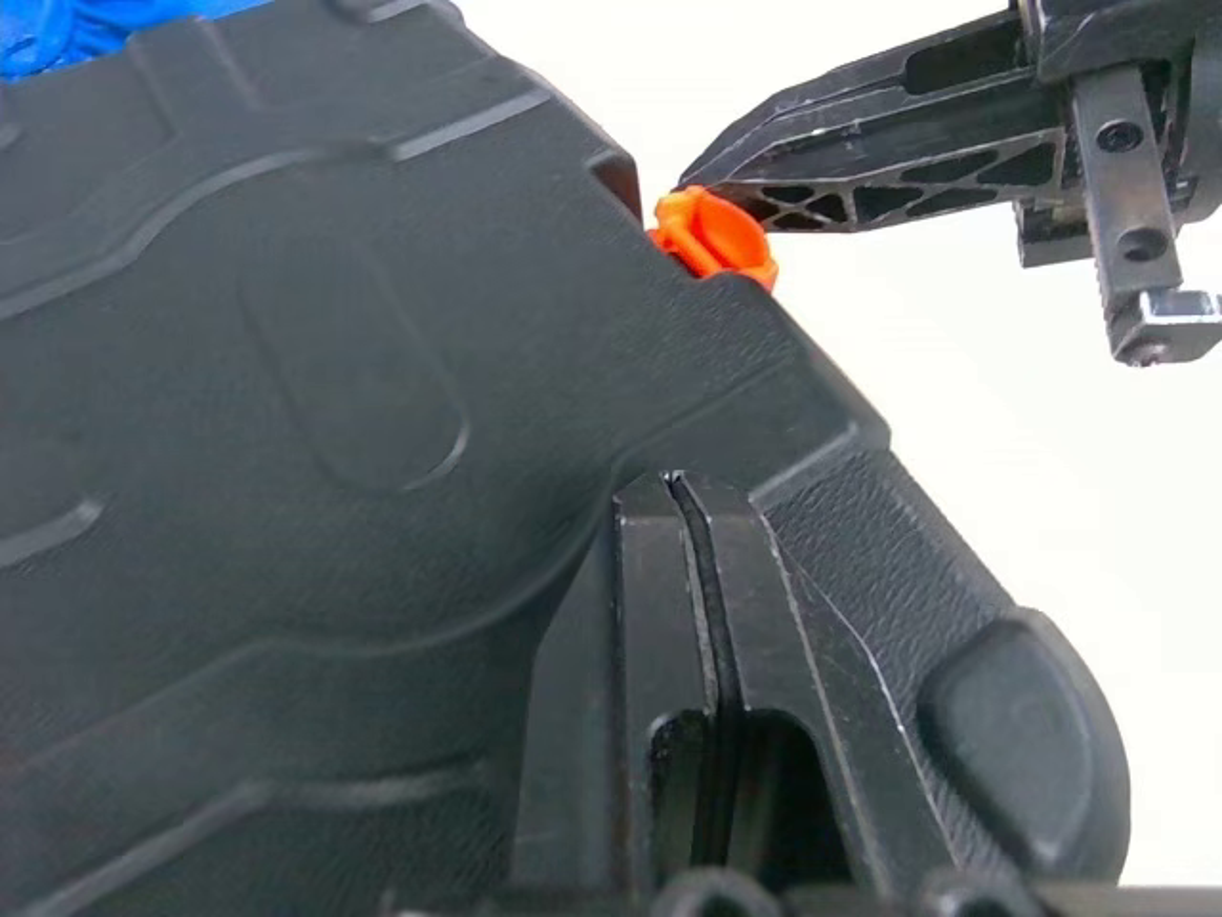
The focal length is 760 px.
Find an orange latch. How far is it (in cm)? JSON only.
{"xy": [711, 237], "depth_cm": 13.9}
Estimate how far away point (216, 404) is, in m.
0.12
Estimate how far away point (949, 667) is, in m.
0.10
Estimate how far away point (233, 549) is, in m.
0.11
